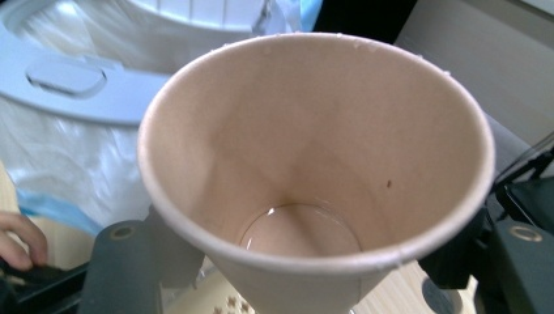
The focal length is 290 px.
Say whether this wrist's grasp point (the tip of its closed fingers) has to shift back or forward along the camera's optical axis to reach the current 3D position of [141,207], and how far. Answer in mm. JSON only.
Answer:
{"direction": "forward", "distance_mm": 55}

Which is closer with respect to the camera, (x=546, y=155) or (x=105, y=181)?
(x=105, y=181)

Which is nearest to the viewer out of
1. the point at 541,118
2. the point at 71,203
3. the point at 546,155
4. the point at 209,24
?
the point at 71,203

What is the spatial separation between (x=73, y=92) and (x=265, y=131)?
0.355 feet

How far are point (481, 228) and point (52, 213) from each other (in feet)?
0.864

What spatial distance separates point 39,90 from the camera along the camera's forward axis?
14.7cm

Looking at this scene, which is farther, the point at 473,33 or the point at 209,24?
the point at 473,33

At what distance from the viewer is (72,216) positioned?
20.6cm

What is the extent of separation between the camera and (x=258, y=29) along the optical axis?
25.6 cm

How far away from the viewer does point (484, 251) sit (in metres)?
0.064

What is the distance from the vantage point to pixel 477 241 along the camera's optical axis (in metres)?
0.066

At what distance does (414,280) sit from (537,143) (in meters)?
1.271

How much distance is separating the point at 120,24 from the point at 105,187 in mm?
185

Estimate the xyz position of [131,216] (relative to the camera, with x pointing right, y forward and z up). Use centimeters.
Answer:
(-8.7, 17.0, -3.6)

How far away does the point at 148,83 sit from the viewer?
156 mm

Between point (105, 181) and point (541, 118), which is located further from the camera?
point (541, 118)

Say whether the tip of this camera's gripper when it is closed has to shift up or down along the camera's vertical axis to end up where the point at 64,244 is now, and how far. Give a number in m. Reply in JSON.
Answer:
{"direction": "down", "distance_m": 0.098}

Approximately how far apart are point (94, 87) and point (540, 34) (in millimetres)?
1537

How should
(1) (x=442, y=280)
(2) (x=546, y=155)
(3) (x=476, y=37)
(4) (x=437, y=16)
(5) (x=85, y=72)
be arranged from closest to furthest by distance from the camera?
1. (1) (x=442, y=280)
2. (5) (x=85, y=72)
3. (2) (x=546, y=155)
4. (3) (x=476, y=37)
5. (4) (x=437, y=16)

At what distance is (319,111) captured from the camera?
0.112 metres

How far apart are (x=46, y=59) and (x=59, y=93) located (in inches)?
1.20

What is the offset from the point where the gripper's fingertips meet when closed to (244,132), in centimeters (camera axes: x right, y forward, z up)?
(-2.1, -0.1, 1.6)

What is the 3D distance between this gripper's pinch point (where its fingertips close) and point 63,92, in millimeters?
132

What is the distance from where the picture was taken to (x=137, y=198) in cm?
16.3

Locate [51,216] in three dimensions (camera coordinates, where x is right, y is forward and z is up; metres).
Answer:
(-0.171, 0.214, -0.045)

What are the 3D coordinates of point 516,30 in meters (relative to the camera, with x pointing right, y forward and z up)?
(0.991, 1.165, 0.519)

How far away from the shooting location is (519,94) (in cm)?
121.0
